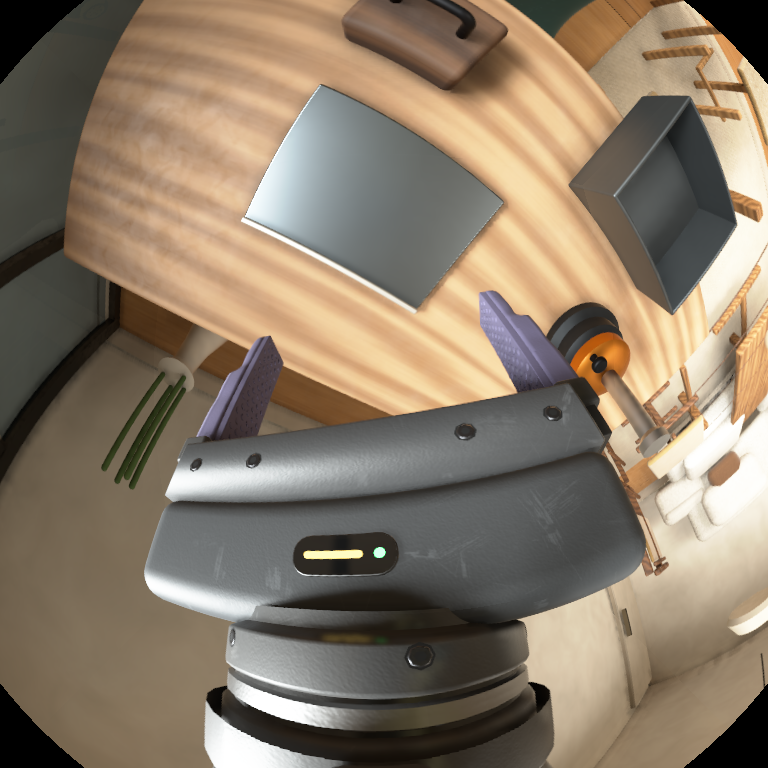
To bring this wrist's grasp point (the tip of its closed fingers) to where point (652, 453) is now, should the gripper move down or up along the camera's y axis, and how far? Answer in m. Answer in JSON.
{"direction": "down", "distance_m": 0.115}

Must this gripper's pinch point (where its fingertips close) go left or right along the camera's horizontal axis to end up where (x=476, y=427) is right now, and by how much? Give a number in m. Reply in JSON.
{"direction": "right", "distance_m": 0.025}

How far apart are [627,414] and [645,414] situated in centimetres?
2.7

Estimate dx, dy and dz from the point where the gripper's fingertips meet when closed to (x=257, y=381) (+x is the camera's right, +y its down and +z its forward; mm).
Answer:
(-54, 28, -21)

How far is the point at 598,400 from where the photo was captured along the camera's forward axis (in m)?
0.070

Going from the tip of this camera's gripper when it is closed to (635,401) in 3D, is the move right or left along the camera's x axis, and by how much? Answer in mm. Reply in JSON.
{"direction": "right", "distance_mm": 326}

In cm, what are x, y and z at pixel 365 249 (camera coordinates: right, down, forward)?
(-2.1, -15.1, 30.5)

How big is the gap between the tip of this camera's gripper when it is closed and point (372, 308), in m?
0.227

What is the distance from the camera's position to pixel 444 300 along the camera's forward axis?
0.361 m

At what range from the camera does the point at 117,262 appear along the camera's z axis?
0.924 ft

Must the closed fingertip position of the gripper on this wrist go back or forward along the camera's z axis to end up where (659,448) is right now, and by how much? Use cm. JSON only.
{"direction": "forward", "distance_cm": 9.2}

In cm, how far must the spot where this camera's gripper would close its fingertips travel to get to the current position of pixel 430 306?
23.7

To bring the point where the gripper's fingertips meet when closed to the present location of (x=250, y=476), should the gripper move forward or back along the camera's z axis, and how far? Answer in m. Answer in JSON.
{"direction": "back", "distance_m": 0.088}

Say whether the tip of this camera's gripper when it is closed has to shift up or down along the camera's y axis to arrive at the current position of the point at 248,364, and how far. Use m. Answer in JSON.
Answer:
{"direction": "down", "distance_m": 0.020}

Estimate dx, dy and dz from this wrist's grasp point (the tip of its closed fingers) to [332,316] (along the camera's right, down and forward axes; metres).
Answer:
(-0.062, -0.059, 0.222)

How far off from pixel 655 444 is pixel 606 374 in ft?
0.416

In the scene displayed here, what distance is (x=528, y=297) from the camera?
1.166ft

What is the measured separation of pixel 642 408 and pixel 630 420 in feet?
0.074

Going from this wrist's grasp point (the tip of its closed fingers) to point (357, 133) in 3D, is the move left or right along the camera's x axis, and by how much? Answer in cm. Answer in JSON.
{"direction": "left", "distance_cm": 2.2}

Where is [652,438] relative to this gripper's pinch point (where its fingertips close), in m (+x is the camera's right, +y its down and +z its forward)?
(0.313, 0.092, 0.083)
